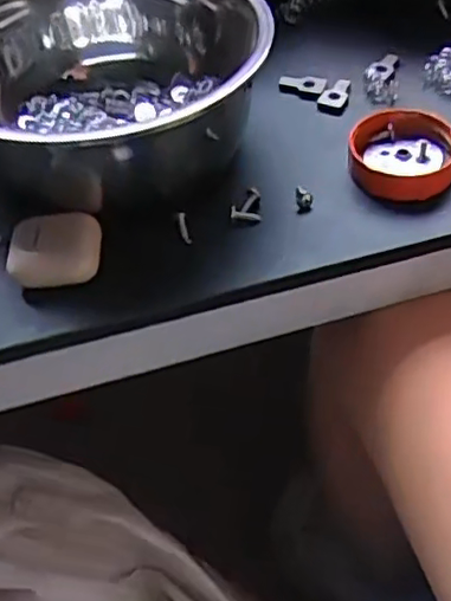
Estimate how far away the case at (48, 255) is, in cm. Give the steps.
Endpoints: (7, 251), (101, 250)
Physical size ≈ 4.8 cm
Size in the image = √((101 - 7)² + (251 - 250)²) = 94 px
Focal length ≈ 710 px
Depth = focal length × physical size / size in the image = 710 × 4.8 / 94 = 36.3 cm
